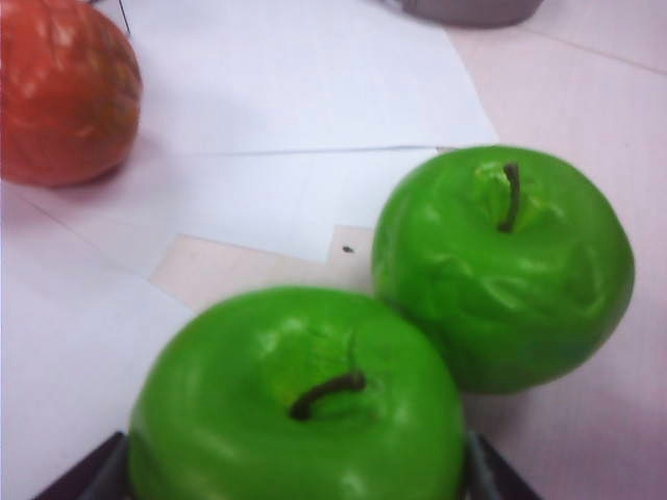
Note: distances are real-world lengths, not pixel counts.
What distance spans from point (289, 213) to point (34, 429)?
0.398 feet

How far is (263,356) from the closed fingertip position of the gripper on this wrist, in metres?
0.018

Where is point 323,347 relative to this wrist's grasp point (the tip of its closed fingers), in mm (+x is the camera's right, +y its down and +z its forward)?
(5, -18, 5)

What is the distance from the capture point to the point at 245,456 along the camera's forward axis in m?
0.080

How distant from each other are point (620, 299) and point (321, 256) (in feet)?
0.362

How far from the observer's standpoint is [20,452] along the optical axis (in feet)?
0.481

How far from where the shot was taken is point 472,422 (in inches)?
6.52

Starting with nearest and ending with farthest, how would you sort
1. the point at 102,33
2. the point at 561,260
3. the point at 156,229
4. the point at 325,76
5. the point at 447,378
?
the point at 447,378, the point at 561,260, the point at 102,33, the point at 156,229, the point at 325,76

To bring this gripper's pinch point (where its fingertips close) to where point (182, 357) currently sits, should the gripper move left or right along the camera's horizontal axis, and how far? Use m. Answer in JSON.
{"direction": "left", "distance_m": 0.023}

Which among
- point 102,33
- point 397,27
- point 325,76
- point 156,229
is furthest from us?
point 397,27

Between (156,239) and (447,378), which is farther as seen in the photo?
(156,239)

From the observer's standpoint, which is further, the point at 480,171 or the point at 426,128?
the point at 426,128

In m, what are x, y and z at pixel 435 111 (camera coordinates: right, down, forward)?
(0.052, -0.078, 0.264)

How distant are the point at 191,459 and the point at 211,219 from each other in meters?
0.138

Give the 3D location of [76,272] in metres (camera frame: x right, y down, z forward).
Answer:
(-0.103, 0.008, 0.184)

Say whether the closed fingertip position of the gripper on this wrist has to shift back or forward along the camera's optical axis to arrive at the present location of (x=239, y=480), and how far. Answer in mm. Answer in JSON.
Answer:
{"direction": "back", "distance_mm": 17}

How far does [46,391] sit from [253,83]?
0.592 ft

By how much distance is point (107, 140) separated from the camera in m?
0.181

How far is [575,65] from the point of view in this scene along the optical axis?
1.007 feet

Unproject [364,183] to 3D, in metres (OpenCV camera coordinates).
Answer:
(0.011, -0.032, 0.227)

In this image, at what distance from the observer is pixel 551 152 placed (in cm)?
25.4

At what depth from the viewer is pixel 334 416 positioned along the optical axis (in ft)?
0.299

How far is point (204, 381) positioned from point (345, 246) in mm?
121

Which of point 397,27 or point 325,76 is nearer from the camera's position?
point 325,76

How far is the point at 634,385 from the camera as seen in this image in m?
0.181

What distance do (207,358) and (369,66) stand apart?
0.766 ft

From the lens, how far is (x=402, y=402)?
9.1 centimetres
